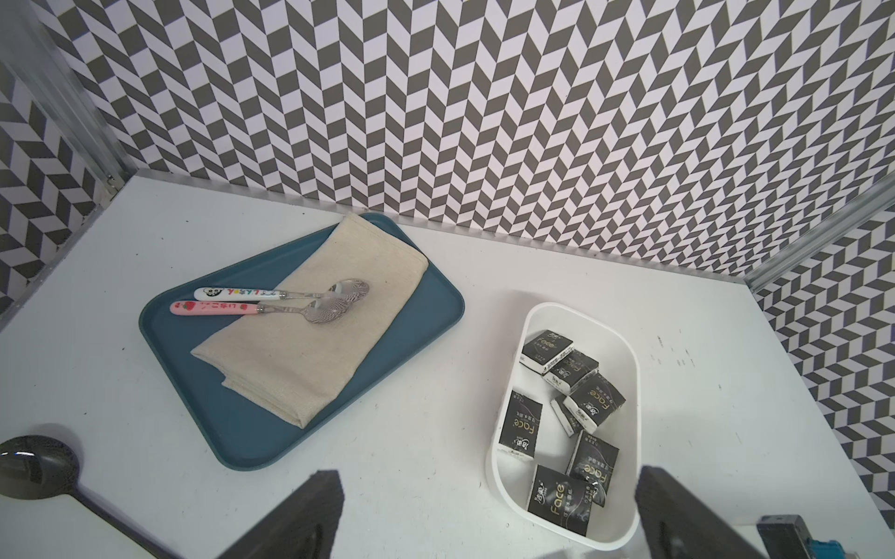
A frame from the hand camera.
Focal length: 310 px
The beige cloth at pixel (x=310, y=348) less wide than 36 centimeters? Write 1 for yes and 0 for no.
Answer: 1
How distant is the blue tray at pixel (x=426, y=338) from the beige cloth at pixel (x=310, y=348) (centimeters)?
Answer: around 14.3 centimeters
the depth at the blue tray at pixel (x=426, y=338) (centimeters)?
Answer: around 42.5 centimeters
